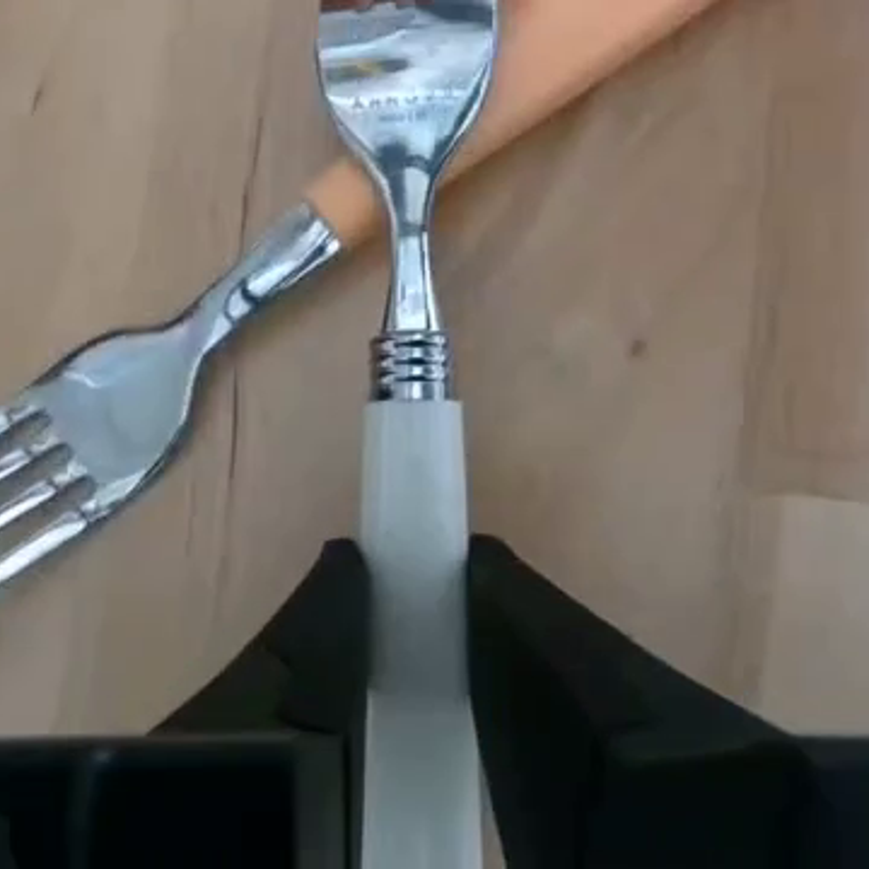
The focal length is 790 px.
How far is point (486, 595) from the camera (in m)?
0.09
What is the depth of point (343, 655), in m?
0.07
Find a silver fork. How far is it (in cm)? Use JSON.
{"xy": [85, 433], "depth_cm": 10.8}
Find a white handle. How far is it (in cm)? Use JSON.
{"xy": [418, 756], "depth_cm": 9.5}
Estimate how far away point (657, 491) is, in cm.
10.0
